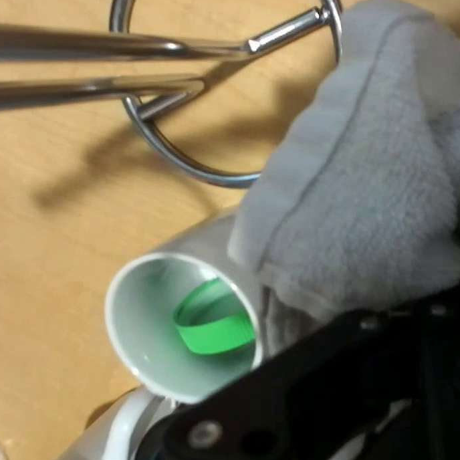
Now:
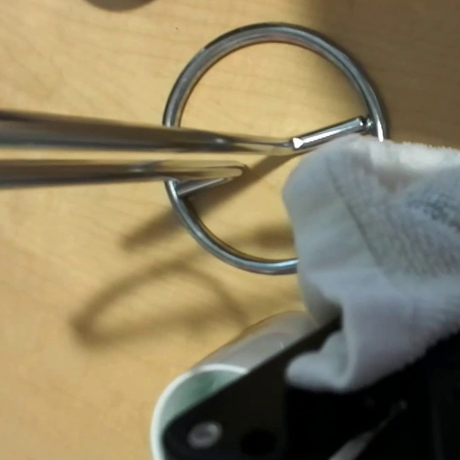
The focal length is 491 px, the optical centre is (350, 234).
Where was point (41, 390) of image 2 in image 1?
[1, 280]
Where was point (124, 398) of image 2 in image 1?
[85, 287]
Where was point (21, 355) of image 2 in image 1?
out of view
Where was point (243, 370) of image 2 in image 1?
[193, 256]
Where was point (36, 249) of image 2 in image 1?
out of view
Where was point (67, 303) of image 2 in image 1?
[17, 196]
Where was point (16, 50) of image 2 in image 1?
out of view
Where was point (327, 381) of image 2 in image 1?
moved
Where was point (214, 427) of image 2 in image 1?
on the gripper
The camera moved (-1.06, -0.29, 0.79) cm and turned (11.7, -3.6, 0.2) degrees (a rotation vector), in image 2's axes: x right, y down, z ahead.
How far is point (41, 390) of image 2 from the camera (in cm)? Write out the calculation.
Match in image 1: (1, 280)
Lens distortion: small
Without the rotation = (1, 280) rotated by (-11.7, 3.6, -0.2) degrees = (33, 382)
Parallax in x = 33 - 41 = -8 px, too small to triangulate
Depth by eye ≈ 34.2 cm
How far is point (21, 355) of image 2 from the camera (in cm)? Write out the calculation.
Match in image 1: out of view, so can't triangulate
Depth by eye ≈ 34.3 cm
